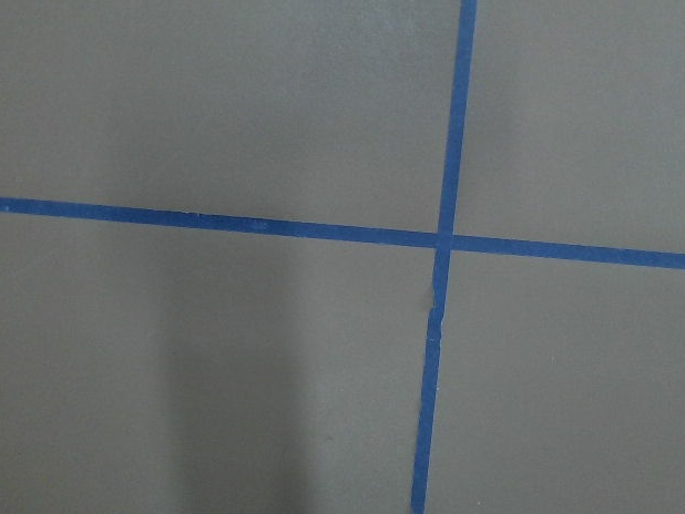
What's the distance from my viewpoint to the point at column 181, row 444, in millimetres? 351 mm
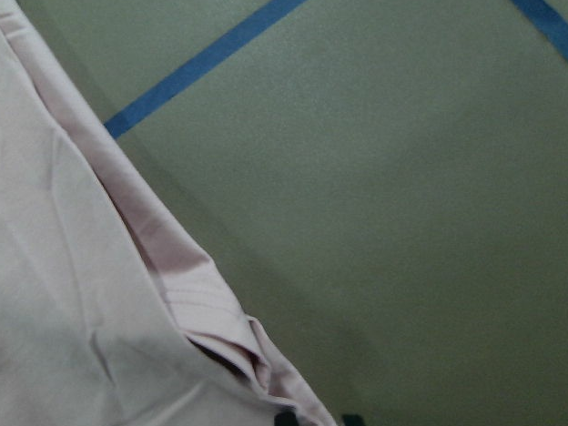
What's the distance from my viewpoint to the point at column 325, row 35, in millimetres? 180 mm
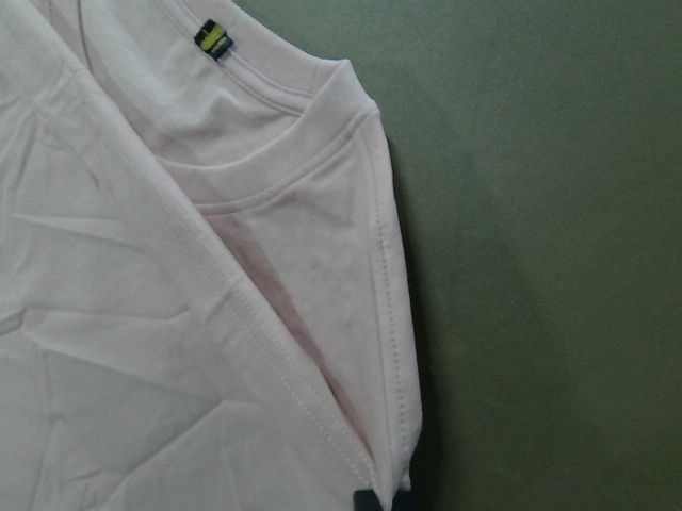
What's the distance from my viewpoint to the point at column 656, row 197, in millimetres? 165 mm
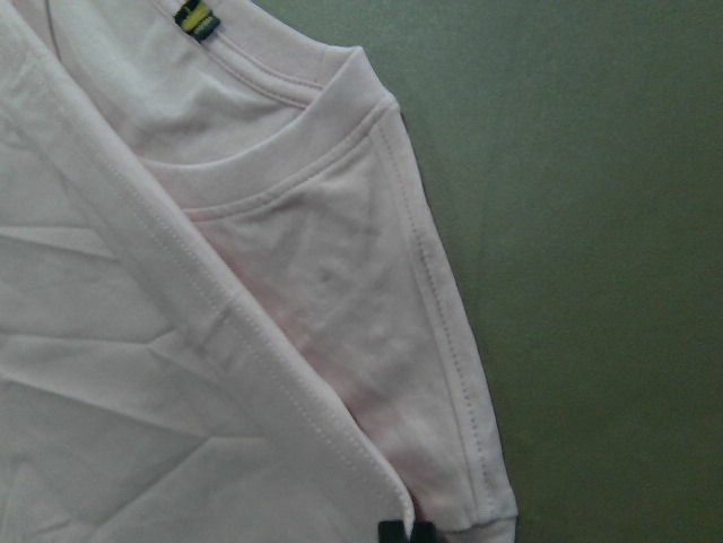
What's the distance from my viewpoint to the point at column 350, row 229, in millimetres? 175 mm
